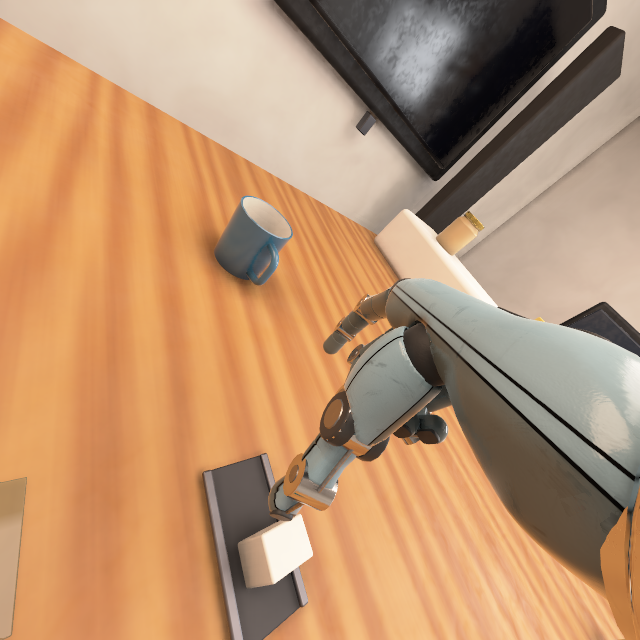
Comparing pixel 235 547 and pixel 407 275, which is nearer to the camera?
pixel 235 547

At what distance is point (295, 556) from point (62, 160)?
1.642 ft

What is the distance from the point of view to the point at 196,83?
3.369 ft

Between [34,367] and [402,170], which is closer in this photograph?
[34,367]

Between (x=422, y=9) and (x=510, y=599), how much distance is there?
5.406 ft

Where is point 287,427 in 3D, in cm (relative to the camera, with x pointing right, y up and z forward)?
(-3.8, -12.5, 32.7)

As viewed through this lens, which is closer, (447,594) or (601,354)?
(601,354)

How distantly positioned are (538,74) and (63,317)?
2205 millimetres

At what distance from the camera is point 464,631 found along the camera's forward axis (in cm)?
31.6

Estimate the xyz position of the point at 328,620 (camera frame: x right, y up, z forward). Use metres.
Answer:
(0.007, -0.253, 0.237)

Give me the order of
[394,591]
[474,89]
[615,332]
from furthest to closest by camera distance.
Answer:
[615,332] → [474,89] → [394,591]

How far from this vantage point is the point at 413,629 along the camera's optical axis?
11.02 inches

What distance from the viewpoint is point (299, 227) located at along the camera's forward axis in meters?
0.71

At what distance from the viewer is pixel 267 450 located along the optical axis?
0.965 ft

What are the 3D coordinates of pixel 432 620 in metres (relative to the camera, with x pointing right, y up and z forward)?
(0.119, -0.319, 0.299)

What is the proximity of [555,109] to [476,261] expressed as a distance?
64.16 inches

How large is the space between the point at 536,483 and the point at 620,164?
133.08 inches

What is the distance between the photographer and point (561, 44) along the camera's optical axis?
133.8 cm

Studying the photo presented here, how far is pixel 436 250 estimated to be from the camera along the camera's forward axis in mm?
916

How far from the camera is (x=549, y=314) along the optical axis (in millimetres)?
2408

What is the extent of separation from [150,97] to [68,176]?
964 millimetres

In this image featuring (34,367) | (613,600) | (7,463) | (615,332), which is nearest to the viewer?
(613,600)

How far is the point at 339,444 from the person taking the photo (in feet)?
0.38
